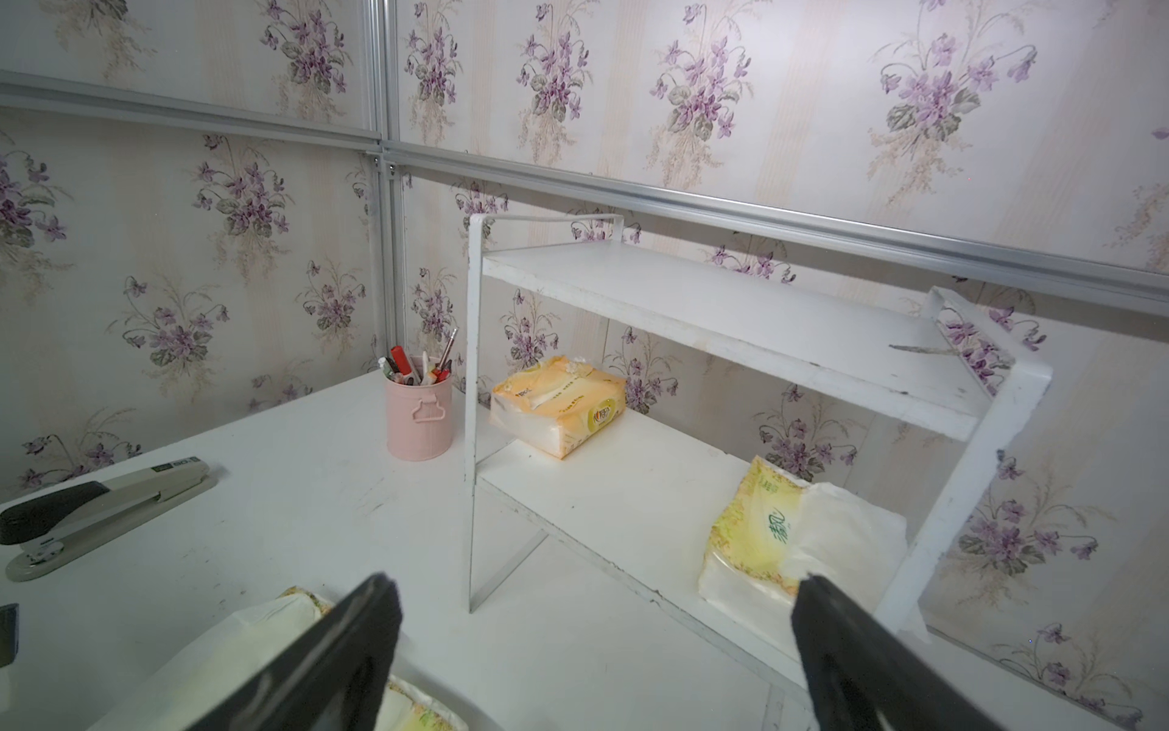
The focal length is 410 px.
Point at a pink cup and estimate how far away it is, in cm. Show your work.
Position in the image: (420, 417)
Opposite edges: (419, 386), (421, 460)
Apparent size = sqrt((421 - 419)^2 + (460 - 386)^2) = 74 px
Actual size: about 10.8 cm
Distance = focal length * actual size / apparent size = 410 * 10.8 / 74 = 59.8 cm
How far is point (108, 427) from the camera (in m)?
0.54
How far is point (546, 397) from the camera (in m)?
0.41
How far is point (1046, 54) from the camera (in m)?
0.36
